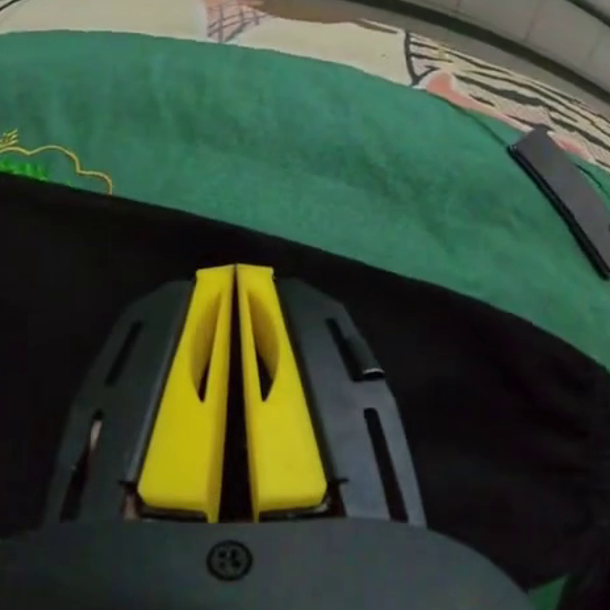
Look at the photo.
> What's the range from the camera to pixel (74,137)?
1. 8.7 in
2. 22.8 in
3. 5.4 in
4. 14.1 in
4
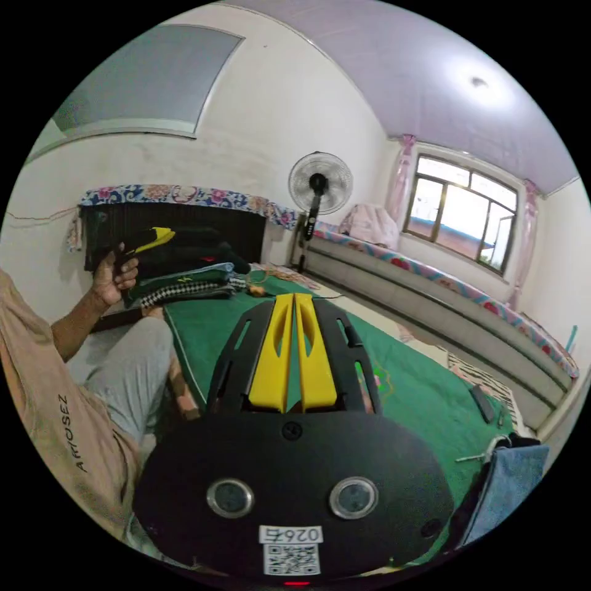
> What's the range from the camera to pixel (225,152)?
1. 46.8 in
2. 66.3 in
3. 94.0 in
1
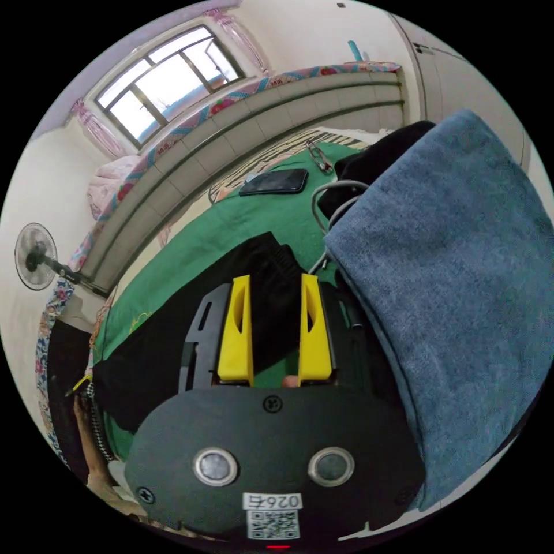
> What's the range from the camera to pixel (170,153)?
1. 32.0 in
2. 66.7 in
1
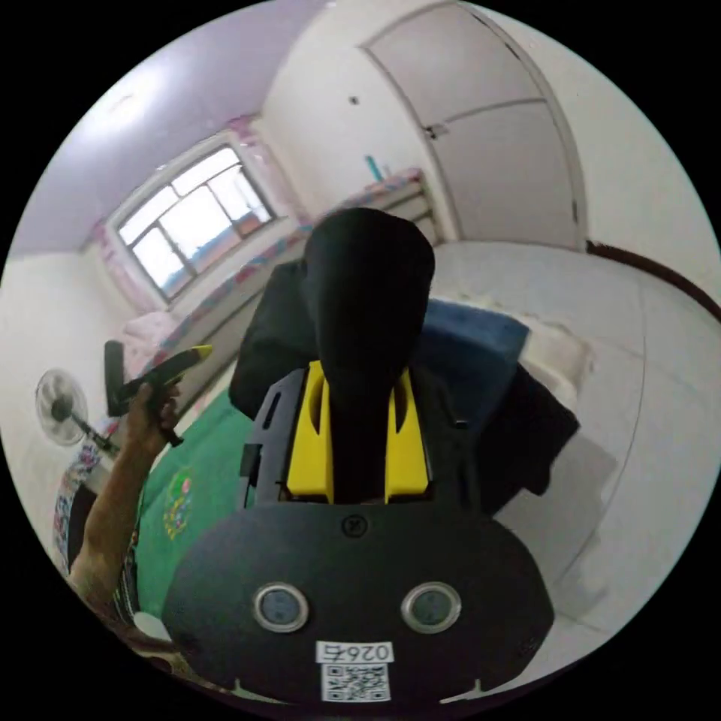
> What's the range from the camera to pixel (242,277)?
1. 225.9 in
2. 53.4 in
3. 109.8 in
2
